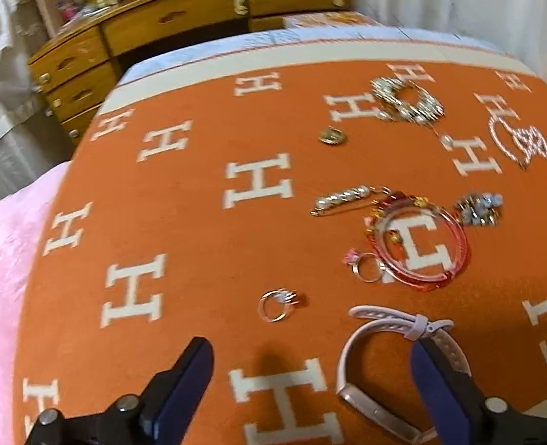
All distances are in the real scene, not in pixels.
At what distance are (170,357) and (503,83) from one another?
46.8 cm

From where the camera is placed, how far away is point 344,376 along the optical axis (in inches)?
4.53

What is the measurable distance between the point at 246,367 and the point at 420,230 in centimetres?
13.1

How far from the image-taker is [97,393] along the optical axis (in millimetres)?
139

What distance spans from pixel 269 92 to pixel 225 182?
0.423 ft

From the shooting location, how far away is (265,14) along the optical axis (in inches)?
33.50

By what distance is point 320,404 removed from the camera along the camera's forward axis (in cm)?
12.5

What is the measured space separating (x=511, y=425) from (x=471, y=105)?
31.0 cm

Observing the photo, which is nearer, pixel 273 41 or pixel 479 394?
pixel 479 394

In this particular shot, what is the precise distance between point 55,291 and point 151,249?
0.093m

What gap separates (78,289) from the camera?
0.184m

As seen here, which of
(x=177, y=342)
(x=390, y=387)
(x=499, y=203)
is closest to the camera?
(x=390, y=387)

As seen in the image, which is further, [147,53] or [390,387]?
[147,53]

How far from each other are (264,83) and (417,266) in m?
0.244

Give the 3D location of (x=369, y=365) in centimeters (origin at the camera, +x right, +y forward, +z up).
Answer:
(4.7, 13.2, -7.0)

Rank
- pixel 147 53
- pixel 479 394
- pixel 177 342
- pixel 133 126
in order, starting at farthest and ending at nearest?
1. pixel 147 53
2. pixel 133 126
3. pixel 177 342
4. pixel 479 394

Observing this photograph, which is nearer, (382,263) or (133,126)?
(382,263)

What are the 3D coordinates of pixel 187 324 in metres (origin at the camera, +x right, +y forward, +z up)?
(-0.050, 0.159, -0.055)

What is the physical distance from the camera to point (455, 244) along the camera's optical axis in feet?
0.537

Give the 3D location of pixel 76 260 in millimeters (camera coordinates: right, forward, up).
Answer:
(-155, 200, -23)

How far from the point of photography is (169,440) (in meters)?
0.068

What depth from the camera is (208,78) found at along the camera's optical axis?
332 mm

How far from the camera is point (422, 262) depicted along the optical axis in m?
0.160
